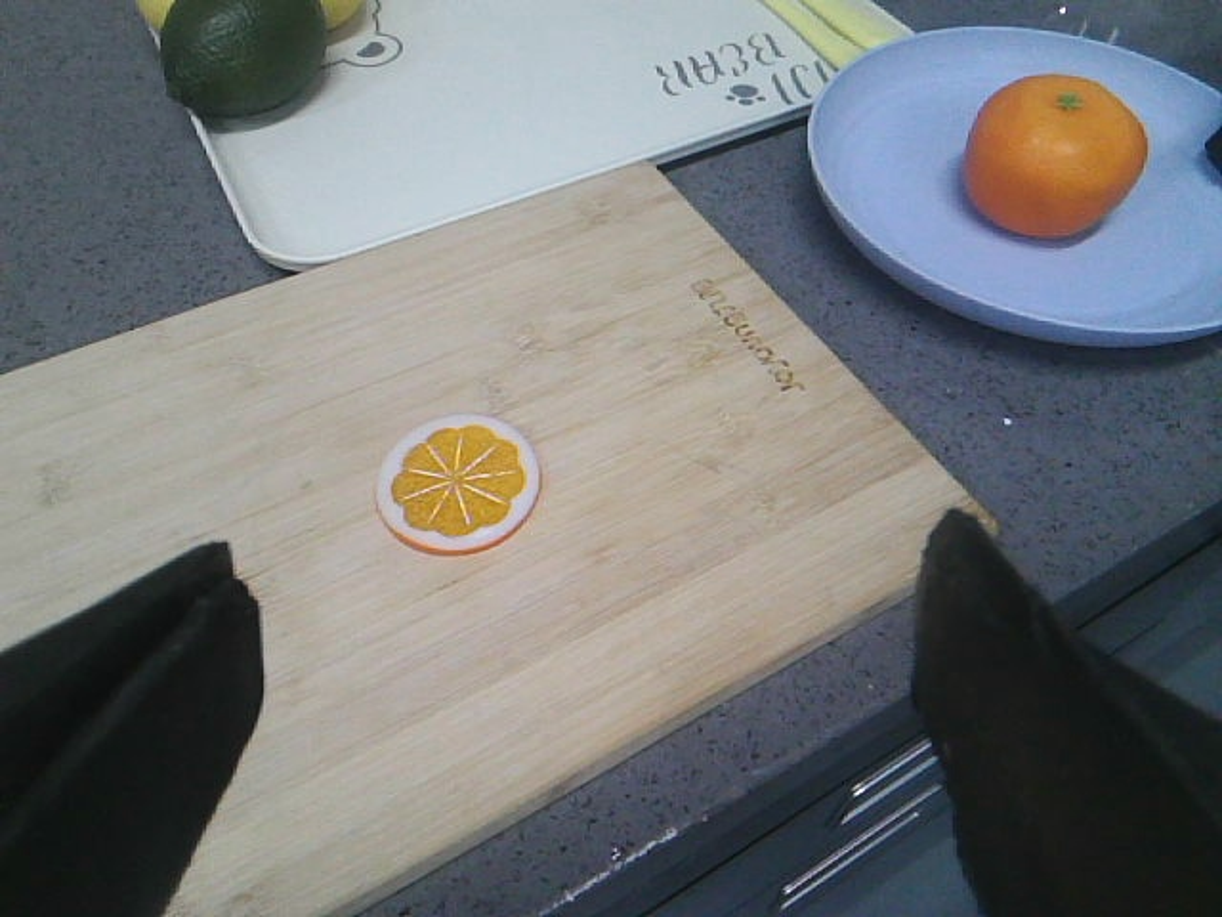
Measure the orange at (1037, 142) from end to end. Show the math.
Actual size ≈ 7.3 cm
Endpoints: (991, 96), (1107, 213)
Size in the image = sqrt((1107 - 991)^2 + (213 - 96)^2) = 165 px
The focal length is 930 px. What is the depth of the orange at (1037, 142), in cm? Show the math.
Distance from the camera = focal length * actual size / size in the image = 930 * 7.3 / 165 = 41.1 cm
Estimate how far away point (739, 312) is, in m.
0.39
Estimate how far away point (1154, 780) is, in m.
0.07
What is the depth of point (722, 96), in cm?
50.7
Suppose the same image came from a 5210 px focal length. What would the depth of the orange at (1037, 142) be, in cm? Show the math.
Distance from the camera = focal length * actual size / size in the image = 5210 * 7.3 / 165 = 230.5 cm
